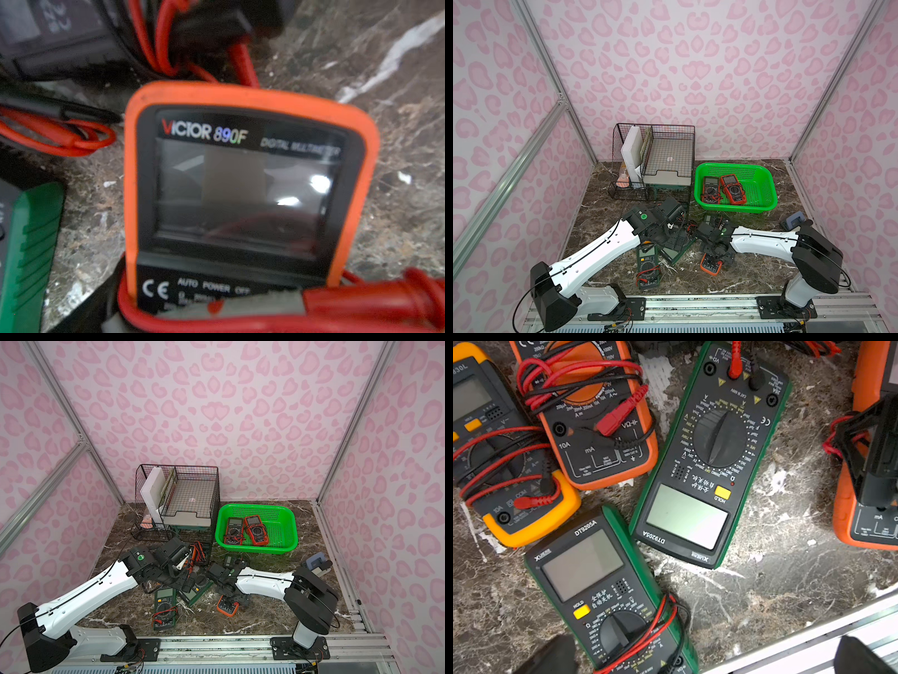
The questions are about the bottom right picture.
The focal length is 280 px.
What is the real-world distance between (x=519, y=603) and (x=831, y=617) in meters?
0.310

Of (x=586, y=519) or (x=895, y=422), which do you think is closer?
(x=895, y=422)

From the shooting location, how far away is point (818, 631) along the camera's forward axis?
0.910 ft

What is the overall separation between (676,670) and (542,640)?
0.140 meters

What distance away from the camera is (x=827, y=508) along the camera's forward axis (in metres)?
0.252

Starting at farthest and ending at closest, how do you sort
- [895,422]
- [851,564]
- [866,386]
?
1. [851,564]
2. [866,386]
3. [895,422]

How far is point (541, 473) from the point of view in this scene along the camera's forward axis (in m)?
0.220

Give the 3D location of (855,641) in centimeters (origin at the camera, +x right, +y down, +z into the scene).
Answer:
(5.8, 4.0, 8.4)

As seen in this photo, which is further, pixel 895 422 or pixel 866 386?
pixel 866 386

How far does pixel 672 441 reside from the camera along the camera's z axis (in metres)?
0.224

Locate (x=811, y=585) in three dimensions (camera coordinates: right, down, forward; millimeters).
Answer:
(138, 74, 268)

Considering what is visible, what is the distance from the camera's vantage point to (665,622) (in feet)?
0.813

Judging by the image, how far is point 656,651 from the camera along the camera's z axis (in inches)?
9.90

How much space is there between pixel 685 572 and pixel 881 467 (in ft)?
0.606

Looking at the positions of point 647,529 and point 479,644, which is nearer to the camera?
point 647,529

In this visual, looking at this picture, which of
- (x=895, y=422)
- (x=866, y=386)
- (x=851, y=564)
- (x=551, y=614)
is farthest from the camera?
(x=551, y=614)

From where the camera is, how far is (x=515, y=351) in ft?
0.663

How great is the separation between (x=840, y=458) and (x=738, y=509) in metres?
0.109

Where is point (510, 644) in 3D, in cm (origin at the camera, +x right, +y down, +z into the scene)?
(-16.0, 12.6, 29.7)

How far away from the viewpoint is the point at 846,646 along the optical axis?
0.088 metres

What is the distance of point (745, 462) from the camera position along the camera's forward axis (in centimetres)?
22.3

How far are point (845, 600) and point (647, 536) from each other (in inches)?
8.32

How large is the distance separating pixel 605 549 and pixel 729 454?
12.8 centimetres
